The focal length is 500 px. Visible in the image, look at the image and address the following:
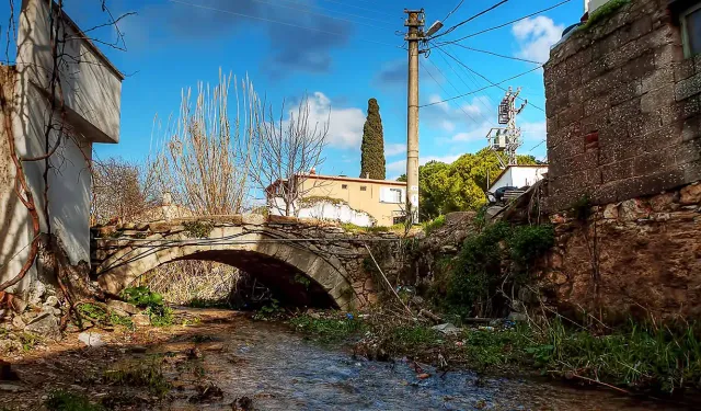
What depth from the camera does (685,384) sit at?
3.36 m

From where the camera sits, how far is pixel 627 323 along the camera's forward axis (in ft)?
14.1

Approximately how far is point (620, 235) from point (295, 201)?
9.40 meters

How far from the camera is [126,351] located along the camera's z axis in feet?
16.6

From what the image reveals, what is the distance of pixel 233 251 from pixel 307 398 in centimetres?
506

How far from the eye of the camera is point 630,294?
171 inches

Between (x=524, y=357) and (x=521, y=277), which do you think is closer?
(x=524, y=357)

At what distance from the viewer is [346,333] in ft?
22.6

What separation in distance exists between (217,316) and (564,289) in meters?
6.52

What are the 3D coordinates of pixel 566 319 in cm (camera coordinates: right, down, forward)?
(215, 113, 493)

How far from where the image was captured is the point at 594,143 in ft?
16.0

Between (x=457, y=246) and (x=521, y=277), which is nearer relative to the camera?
(x=521, y=277)

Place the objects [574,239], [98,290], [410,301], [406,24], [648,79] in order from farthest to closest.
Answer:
[406,24] > [410,301] > [98,290] > [574,239] > [648,79]

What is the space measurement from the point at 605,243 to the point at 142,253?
251 inches

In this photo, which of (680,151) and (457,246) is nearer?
(680,151)

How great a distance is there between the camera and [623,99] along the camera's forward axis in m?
4.54

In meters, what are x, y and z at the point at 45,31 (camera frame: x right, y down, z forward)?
(-3.26, -1.86, 5.31)

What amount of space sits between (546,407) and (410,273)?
17.9 ft

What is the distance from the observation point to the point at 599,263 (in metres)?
4.71

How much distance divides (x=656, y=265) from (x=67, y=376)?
15.6 feet

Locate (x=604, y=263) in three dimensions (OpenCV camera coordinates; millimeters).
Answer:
(2379, 545, 4660)

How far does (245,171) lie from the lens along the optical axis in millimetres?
11398

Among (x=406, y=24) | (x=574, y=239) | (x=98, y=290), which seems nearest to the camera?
(x=574, y=239)
